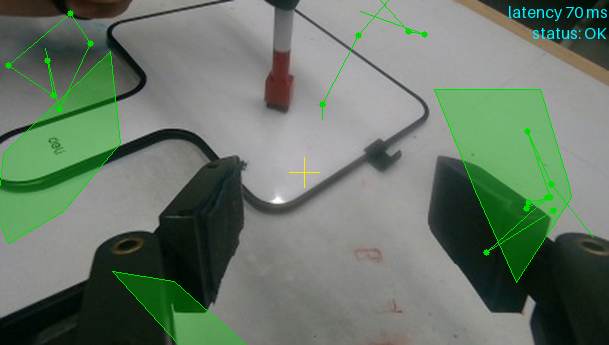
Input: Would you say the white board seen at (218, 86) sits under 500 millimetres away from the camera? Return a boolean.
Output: true
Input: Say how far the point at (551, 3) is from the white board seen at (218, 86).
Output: 1628 millimetres
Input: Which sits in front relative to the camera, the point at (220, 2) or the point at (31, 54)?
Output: the point at (31, 54)
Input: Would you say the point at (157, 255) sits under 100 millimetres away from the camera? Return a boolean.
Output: true
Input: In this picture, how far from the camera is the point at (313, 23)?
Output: 302 millimetres
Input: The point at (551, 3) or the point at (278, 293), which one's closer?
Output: the point at (278, 293)
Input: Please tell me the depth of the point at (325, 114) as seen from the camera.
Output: 226 millimetres
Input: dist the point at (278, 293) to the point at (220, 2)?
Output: 261 millimetres
